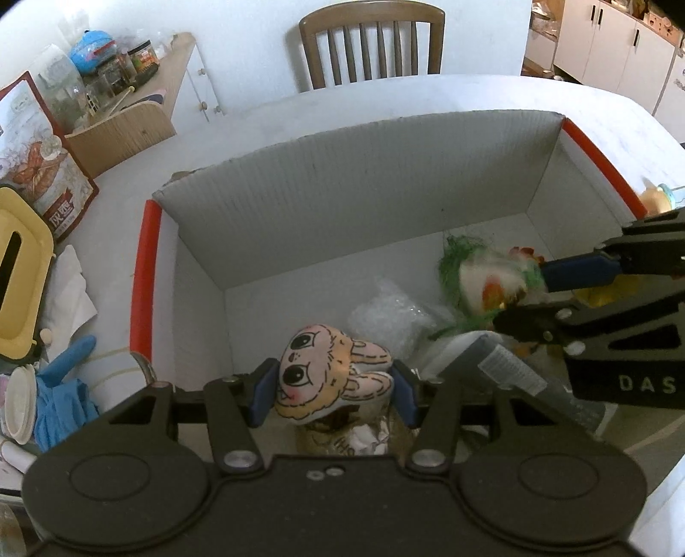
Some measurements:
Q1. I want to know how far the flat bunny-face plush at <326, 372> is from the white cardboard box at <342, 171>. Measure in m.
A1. ~0.112 m

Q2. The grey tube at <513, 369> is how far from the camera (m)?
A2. ~0.133 m

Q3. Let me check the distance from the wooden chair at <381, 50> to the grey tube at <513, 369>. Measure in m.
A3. ~1.026 m

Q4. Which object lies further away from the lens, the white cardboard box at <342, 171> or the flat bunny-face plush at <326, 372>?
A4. The white cardboard box

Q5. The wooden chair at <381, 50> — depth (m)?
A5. ~0.783 m

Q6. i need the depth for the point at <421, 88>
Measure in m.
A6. ~0.364 m

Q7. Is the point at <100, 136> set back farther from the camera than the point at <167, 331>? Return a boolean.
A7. True

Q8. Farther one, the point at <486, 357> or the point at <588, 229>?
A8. The point at <588, 229>

